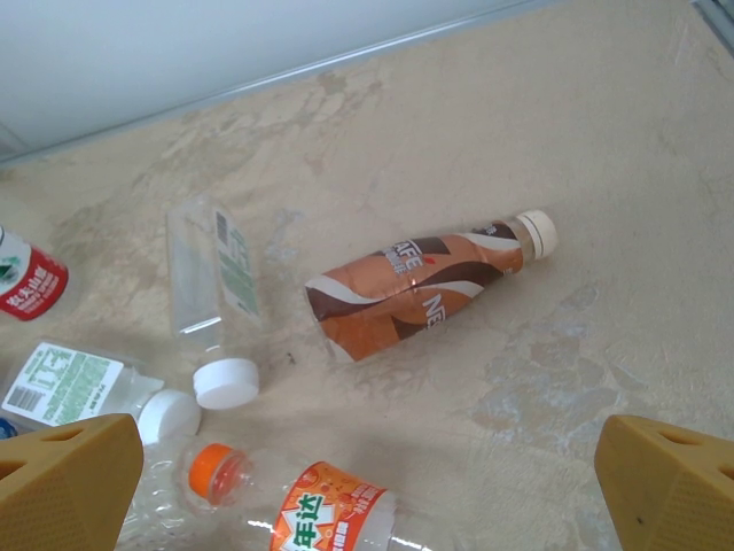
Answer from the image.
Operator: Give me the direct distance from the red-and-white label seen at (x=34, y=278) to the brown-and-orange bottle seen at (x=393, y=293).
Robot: 31.7 cm
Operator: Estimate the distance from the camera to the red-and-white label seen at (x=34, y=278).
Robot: 37.8 cm
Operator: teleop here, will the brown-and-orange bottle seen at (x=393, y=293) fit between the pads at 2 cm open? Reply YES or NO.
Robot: NO
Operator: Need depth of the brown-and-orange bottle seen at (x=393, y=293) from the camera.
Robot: 26.5 cm
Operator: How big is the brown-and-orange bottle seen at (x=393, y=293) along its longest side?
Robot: 16.0 cm
